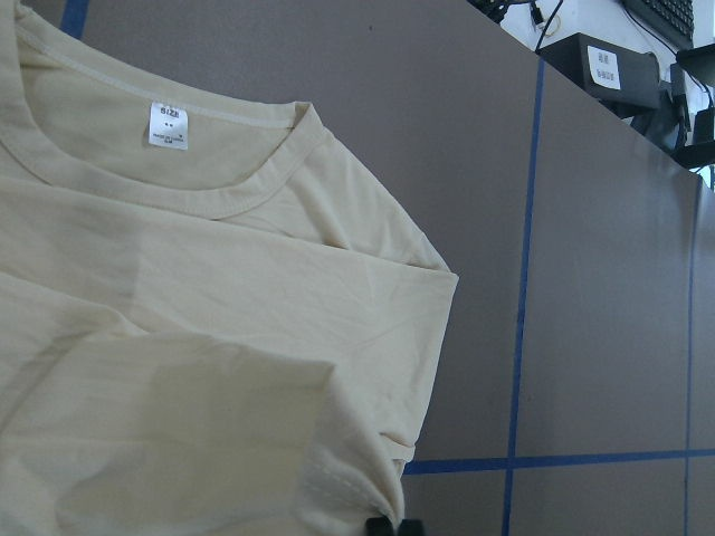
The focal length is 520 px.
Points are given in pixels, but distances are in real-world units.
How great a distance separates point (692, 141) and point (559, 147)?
2.134 feet

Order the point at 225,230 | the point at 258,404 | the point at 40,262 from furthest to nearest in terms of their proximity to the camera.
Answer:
1. the point at 225,230
2. the point at 40,262
3. the point at 258,404

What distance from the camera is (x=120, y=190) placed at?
27.3 cm

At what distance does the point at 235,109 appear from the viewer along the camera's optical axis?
316 mm

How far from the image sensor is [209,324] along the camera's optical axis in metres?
0.295

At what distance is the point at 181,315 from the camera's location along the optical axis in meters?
0.285

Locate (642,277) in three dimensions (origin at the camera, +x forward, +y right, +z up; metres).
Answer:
(0.646, 0.354, -0.008)

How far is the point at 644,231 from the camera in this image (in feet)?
2.149

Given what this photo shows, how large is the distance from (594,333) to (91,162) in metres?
0.511

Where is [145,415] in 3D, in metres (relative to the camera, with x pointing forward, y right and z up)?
(0.239, -0.098, -0.067)

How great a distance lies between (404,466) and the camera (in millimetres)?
386

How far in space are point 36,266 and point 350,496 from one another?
18.1 centimetres

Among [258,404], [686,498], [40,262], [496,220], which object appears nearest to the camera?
[258,404]

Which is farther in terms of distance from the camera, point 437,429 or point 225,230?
point 437,429

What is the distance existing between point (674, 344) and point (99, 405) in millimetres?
709

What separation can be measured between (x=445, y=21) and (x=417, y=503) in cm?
39.0

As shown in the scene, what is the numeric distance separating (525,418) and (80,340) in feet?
1.255

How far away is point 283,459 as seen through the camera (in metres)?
0.206

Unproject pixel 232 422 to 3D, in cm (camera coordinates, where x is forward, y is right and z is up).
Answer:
(22.5, -5.4, -6.6)

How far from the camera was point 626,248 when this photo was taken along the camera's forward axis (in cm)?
62.3

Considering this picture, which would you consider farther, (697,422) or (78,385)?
(697,422)

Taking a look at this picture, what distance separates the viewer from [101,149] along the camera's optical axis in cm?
26.8
